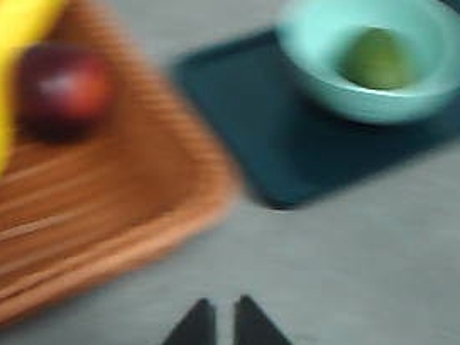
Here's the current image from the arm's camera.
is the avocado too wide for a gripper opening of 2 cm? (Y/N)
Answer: Y
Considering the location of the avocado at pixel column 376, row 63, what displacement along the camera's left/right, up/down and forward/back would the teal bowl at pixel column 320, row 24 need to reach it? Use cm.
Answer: 3.3 to the right, 3.3 down and 4.0 back
